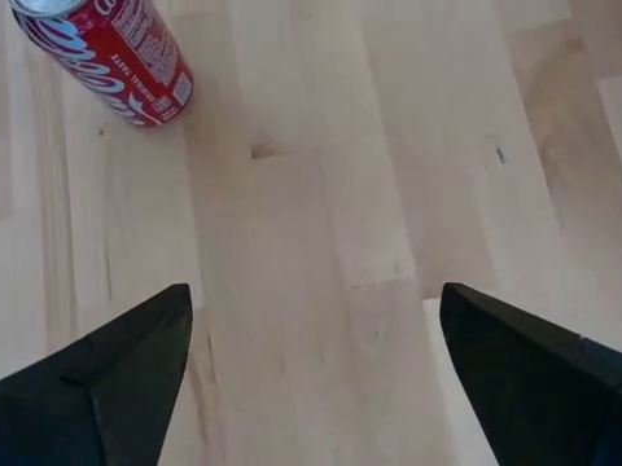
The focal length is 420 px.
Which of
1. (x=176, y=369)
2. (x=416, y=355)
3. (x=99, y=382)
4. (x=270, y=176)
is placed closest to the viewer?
(x=99, y=382)

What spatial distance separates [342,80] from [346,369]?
0.653 feet

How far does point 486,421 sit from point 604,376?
0.033 meters

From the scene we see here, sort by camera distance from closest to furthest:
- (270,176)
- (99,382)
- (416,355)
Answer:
(99,382) → (416,355) → (270,176)

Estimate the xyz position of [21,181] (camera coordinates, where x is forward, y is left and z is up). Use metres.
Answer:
(0.306, 0.223, 0.039)

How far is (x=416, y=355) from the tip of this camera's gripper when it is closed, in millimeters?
184

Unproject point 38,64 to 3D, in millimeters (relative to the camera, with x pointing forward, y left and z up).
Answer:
(321, 220, 137)

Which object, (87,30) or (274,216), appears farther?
(274,216)

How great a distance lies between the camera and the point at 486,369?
0.298ft

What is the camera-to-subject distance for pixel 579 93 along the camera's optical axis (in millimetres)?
294

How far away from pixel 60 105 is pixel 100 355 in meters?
0.320

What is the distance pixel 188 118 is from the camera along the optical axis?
0.306 m

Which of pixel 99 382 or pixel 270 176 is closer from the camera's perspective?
pixel 99 382

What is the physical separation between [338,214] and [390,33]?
13.9cm

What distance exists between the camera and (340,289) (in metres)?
0.281

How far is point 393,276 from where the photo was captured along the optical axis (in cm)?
28.1

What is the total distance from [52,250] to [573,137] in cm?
37.0

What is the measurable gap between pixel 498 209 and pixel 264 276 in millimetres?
159

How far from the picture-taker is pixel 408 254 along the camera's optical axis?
0.926ft

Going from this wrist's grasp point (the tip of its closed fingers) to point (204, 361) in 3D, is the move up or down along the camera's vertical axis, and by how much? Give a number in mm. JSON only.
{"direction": "down", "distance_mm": 68}

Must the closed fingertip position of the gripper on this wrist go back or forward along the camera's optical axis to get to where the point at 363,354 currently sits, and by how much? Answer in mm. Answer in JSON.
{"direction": "forward", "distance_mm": 164}

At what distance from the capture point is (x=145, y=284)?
288mm

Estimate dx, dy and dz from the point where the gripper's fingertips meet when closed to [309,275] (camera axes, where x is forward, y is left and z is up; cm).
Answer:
(17.4, 0.3, -1.0)

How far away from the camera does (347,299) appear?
11.00 inches

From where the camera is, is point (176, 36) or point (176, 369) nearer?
point (176, 369)

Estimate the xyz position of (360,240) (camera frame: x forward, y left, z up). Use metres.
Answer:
(0.285, -0.033, -0.005)

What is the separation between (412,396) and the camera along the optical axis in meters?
0.268
